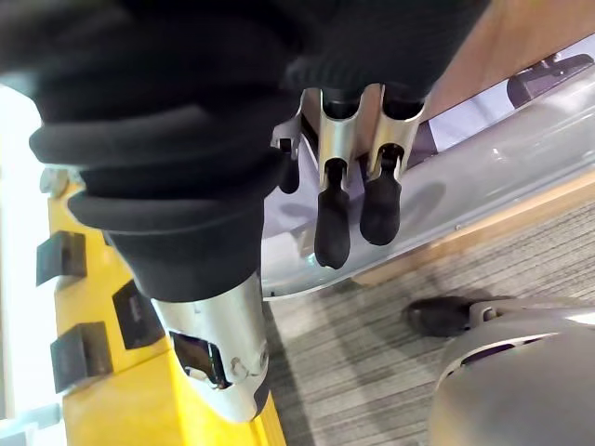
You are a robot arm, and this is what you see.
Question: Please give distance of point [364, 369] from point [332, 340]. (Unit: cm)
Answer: 8.4 cm.

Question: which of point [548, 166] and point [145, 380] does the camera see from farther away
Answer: Point [145, 380].

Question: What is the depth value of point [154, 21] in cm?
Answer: 3.7 cm.

